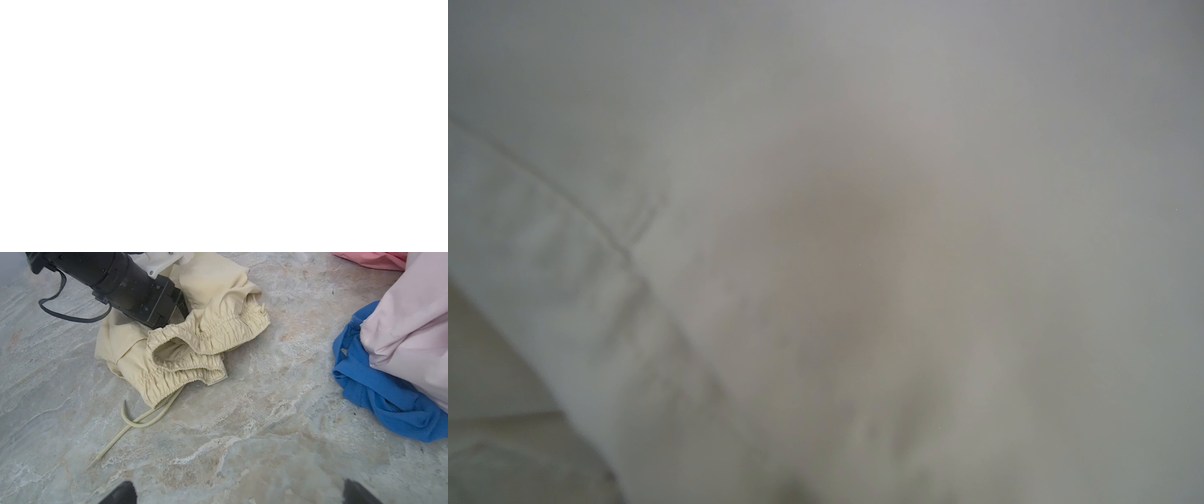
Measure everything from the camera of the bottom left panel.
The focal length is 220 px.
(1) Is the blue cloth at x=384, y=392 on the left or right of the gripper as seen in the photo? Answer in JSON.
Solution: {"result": "right"}
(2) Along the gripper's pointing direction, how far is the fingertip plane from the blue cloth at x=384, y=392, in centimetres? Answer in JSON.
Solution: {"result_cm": 16.0}
